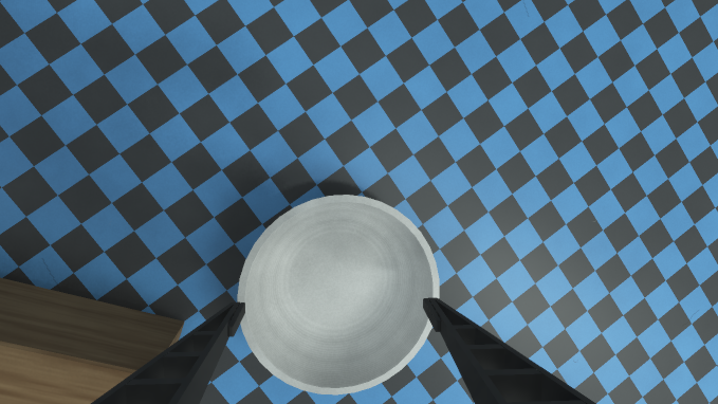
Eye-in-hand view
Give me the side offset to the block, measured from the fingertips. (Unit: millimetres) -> left by 101 millimeters
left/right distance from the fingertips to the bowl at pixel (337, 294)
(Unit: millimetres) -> right by 2 millimeters
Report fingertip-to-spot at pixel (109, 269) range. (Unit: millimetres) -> 104 millimeters
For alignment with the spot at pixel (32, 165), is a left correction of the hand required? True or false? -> true
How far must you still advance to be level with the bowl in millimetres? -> 27 millimeters
